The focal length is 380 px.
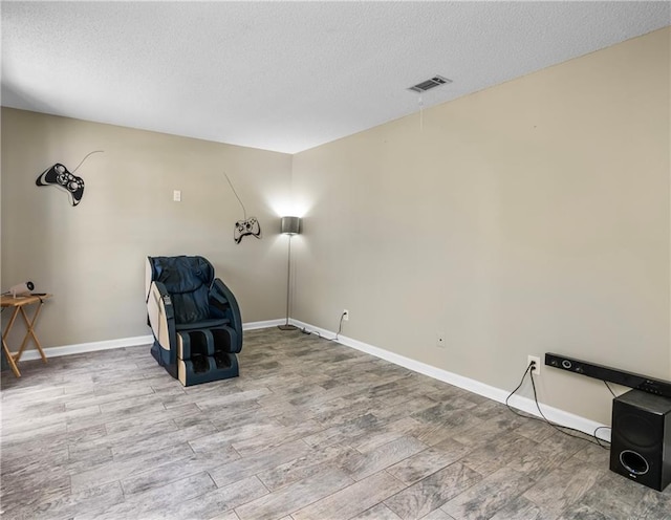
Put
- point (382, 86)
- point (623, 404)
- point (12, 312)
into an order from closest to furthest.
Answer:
point (623, 404) → point (382, 86) → point (12, 312)

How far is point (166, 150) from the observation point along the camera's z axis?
4.39 m

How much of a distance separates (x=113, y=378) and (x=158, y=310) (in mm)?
675

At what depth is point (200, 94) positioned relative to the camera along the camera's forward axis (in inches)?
125

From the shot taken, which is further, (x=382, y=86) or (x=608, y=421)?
(x=382, y=86)

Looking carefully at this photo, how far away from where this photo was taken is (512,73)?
272 centimetres

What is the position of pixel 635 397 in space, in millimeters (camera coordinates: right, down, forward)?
(1614, 741, 2023)

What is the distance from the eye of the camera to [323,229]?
481cm

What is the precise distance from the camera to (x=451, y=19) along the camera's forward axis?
6.73ft

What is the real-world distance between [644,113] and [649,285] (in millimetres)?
1001

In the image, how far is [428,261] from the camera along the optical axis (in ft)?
11.4

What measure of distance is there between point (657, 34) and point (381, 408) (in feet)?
9.42

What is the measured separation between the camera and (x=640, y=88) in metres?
2.21

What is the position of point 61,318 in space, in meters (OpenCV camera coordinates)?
(-2.82, 0.60, 3.87)

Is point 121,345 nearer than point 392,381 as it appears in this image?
No

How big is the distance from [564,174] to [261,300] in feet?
12.6

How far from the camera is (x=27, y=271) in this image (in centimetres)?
370

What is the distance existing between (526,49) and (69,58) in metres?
3.02

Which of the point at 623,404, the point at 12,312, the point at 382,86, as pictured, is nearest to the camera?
the point at 623,404

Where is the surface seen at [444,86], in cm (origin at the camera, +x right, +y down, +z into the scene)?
(85, -136, 296)

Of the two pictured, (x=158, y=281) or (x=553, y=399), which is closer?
(x=553, y=399)

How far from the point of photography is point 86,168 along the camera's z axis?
394cm

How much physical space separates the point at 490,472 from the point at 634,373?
3.45ft
